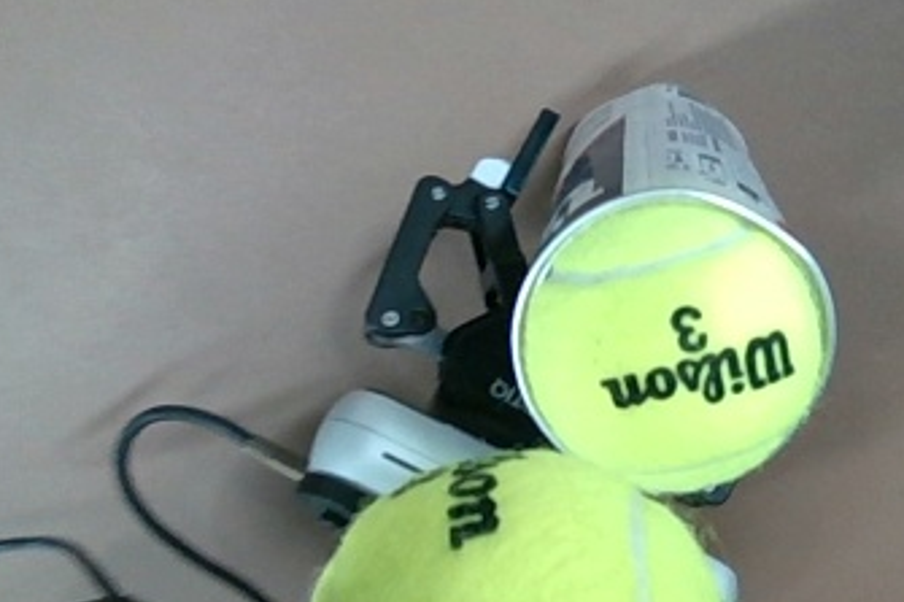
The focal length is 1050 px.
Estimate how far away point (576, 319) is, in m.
0.23
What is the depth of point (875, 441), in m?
0.48
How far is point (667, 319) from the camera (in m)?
0.22
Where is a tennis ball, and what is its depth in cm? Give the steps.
Location: (670, 327)
Edges: (532, 274), (810, 408)
Apparent size = sqrt((810 - 532)^2 + (408 - 274)^2) = 309 px
Real size: about 6.9 cm
Distance = focal length * real size / apparent size = 1050 * 6.9 / 309 = 23.4 cm
